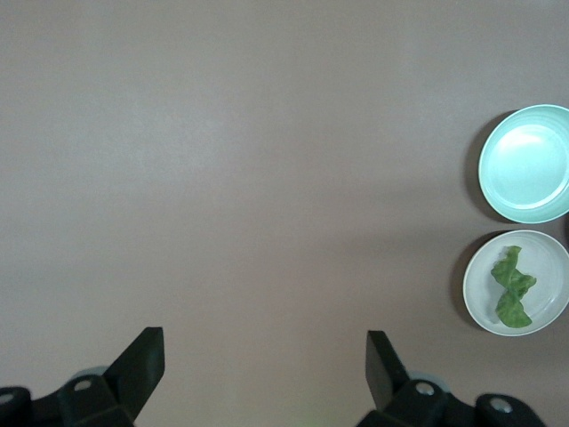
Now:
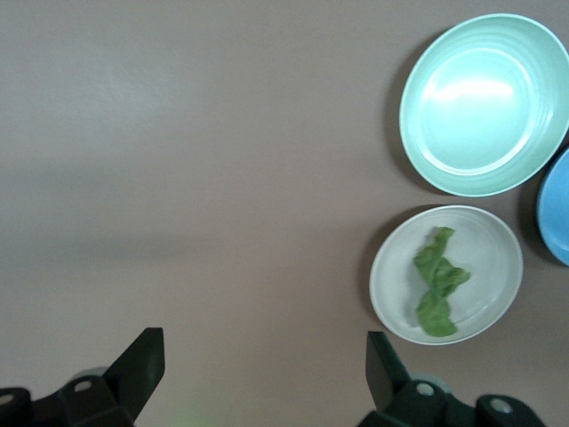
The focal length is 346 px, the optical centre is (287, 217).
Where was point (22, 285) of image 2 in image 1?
[205, 303]
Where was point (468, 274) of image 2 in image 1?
[535, 279]
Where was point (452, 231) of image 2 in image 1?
[520, 249]
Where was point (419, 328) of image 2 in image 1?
[500, 324]
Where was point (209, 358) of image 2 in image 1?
[339, 356]
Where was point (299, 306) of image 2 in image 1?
[407, 311]
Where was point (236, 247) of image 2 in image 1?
[362, 268]
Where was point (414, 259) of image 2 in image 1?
[492, 271]
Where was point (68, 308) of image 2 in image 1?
[236, 320]
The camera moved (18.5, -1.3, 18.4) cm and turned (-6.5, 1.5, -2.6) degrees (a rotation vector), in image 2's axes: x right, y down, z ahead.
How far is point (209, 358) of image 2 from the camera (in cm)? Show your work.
Match in image 1: (339, 356)
Lens distortion: small
With the camera's turn undone = (339, 356) rotated by (6.5, -1.5, 2.6) degrees = (323, 314)
Disparity in x = 323 - 209 = 114 px
Pixels from centre = 323 - 287 = 36 px
Depth = (focal length · move right - pixels from centre · move ahead) / disparity = (346 · 18.5 - 36 · 18.4) / 114 = (6401 - 662.4) / 114 = 5738.6 / 114 = 50.3 cm
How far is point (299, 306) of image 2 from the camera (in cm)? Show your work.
Match in image 1: (407, 311)
Lens distortion: small
With the camera's turn undone = (407, 311) rotated by (6.5, -1.5, 2.6) degrees = (391, 274)
Disparity in x = 391 - 299 = 92 px
Pixels from centre = 391 - 287 = 104 px
Depth = (focal length · move right - pixels from centre · move ahead) / disparity = (346 · 18.5 - 104 · 18.4) / 92 = (6401 - 1913.6) / 92 = 4487.4 / 92 = 48.8 cm
